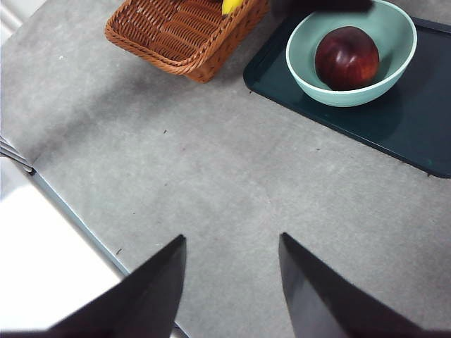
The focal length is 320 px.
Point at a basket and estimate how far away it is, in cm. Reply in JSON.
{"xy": [184, 36], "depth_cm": 46.7}
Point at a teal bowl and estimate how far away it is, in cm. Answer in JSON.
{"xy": [387, 24], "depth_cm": 31.4}
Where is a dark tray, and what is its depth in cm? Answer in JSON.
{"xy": [406, 123], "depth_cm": 31.5}
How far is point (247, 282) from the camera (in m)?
0.302
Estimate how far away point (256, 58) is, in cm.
41.0
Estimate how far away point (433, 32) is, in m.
0.348
